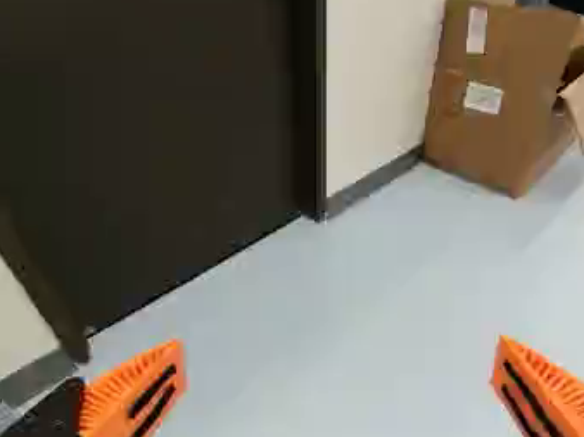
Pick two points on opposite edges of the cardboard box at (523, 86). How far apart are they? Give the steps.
Physical span ≈ 66.1 cm
Edges: (485, 183), (554, 10)
Span in pixels = √((554 − 485)² + (183 − 10)²) = 186 px
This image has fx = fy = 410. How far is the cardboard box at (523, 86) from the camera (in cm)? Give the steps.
Distance from the camera = focal length × physical span / span in pixels = 410 × 66.1 / 186 = 145.7 cm
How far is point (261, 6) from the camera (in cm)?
108.2
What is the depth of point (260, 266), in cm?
142.2
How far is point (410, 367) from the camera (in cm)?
111.8
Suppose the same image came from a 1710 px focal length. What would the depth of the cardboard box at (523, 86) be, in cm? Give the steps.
Distance from the camera = focal length × physical span / span in pixels = 1710 × 66.1 / 186 = 607.7 cm
